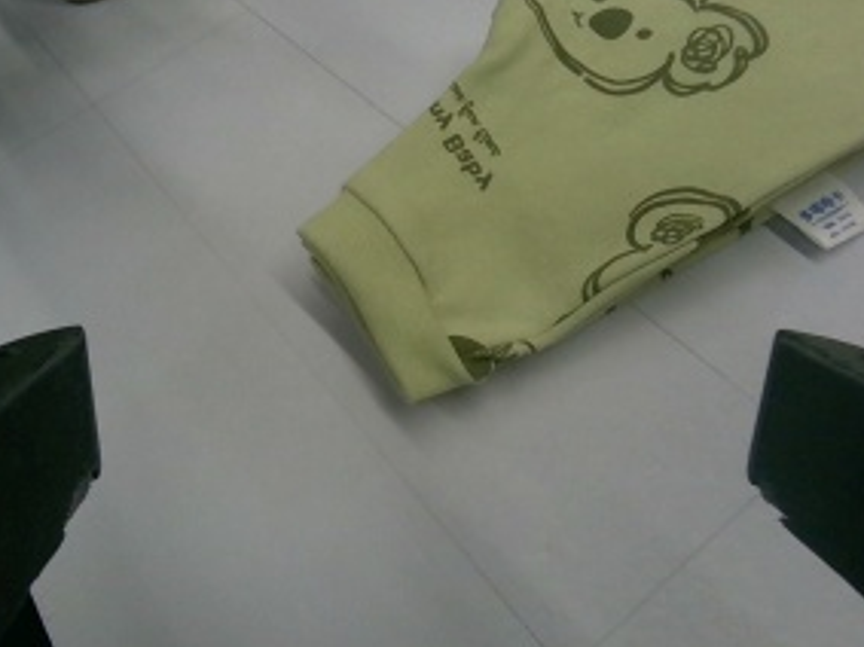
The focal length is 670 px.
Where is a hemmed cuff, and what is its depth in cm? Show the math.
Pixel: (361, 260)
Endpoints: (327, 207), (447, 388)
Size in pixels = √((447 − 327)² + (388 − 207)²) = 217 px
Real size ≈ 6.8 cm
Distance = focal length × real size / size in pixels = 670 × 6.8 / 217 = 21.0 cm
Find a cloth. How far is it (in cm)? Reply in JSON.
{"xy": [682, 77], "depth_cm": 22.1}
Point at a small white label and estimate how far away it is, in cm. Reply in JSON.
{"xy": [819, 209], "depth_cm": 21.1}
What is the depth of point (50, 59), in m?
0.34
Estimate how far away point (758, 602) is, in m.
0.17
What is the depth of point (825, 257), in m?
0.21
